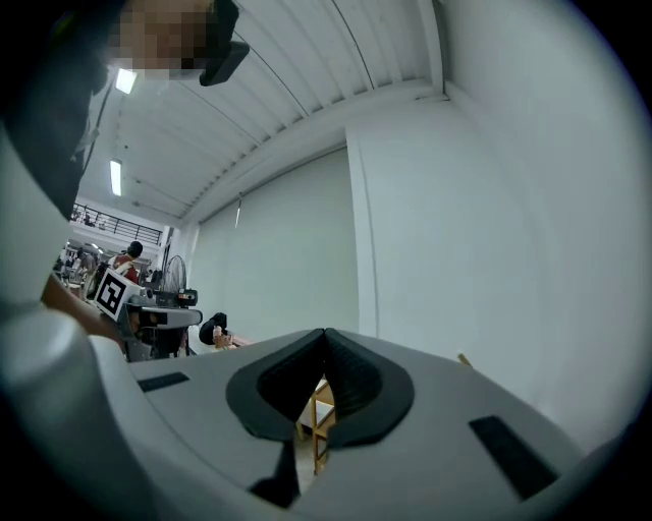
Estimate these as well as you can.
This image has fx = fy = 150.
Question: Would you say the surface at <286, 191> or the surface at <405, 264> is farther from the camera?
A) the surface at <405, 264>
B) the surface at <286, 191>
Answer: B) the surface at <286, 191>

Question: I want to know how far the surface at <446, 205> is from the camera.
A) 68.9 cm
B) 48.5 cm
Answer: A) 68.9 cm

Question: The surface at <236, 244> vs the surface at <374, 184>: is the first one nearer the camera?
A) No
B) Yes
Answer: A) No

Question: Camera-to-surface at <358, 253> range?
A) 88.5 cm
B) 124.8 cm
Answer: A) 88.5 cm

Question: What's the range from the camera to the surface at <346, 116>?
A) 66.5 cm
B) 107.7 cm
C) 174.3 cm
Answer: B) 107.7 cm

